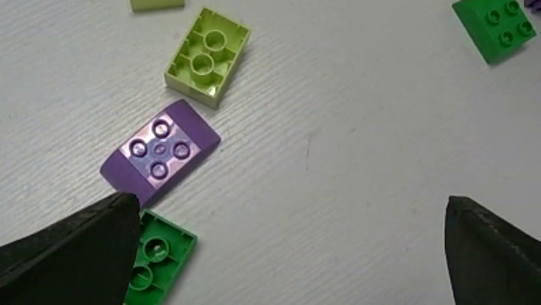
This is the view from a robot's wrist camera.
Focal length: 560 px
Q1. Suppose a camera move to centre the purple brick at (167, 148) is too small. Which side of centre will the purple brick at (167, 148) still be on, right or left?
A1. left

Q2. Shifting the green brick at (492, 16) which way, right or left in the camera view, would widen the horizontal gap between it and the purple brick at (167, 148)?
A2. right

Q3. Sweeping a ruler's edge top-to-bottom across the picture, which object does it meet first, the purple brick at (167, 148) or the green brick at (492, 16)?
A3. the green brick

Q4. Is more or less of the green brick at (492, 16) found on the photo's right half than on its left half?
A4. more

